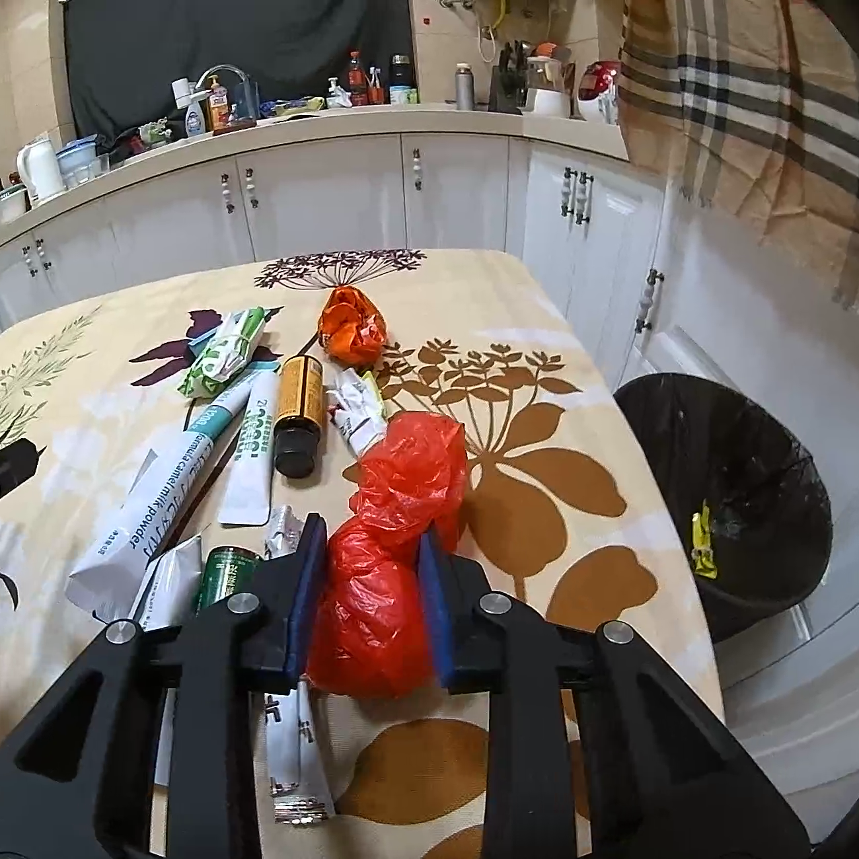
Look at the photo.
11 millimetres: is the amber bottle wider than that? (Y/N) Y
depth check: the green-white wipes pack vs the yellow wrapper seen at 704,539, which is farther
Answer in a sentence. Depth comparison of the green-white wipes pack and the yellow wrapper seen at 704,539: the farther is the yellow wrapper.
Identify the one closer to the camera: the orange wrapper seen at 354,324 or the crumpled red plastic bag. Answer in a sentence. Of the orange wrapper seen at 354,324 and the crumpled red plastic bag, the shallower in depth is the crumpled red plastic bag.
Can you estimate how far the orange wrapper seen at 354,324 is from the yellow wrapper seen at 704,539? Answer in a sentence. distance from the yellow wrapper seen at 704,539 to the orange wrapper seen at 354,324 is roughly 421 millimetres
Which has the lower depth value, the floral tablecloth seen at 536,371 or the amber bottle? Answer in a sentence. Comparing the floral tablecloth with the amber bottle, the nearer to the camera is the amber bottle.
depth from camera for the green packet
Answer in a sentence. Looking through the camera, the green packet is about 133 millimetres away.
